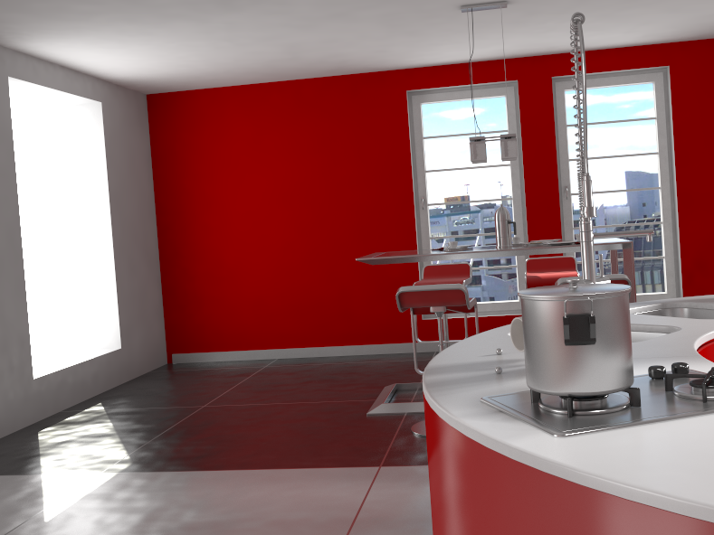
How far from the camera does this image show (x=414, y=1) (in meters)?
5.02

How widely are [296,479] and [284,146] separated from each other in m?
4.18

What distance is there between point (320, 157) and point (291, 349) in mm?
1819

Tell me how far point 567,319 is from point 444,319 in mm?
4942

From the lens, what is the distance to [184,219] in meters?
7.72

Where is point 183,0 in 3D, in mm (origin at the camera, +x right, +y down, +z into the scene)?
(-1018, -1569, 4701)

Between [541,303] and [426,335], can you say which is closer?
[541,303]

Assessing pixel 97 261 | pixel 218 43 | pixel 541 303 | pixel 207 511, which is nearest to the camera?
pixel 541 303

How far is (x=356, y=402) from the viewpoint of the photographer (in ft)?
18.1

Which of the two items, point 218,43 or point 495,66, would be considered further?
point 495,66

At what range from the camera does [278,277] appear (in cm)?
759

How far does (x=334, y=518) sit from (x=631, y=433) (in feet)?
7.84

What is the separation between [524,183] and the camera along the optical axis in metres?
7.13

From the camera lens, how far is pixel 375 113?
24.0ft

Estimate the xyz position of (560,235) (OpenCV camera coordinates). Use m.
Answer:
(1.82, -0.29, 7.10)

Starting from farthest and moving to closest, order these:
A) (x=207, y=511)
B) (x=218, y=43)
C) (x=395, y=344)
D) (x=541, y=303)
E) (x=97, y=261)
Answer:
(x=395, y=344) > (x=97, y=261) > (x=218, y=43) > (x=207, y=511) > (x=541, y=303)

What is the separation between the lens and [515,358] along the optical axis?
1.87 meters

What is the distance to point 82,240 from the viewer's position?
6.95 metres

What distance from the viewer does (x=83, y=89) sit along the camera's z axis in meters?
6.55

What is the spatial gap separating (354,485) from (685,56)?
5.04 metres

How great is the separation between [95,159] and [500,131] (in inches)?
141

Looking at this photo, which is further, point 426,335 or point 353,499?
point 426,335

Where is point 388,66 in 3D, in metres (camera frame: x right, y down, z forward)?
(0.28, -1.79, 7.09)
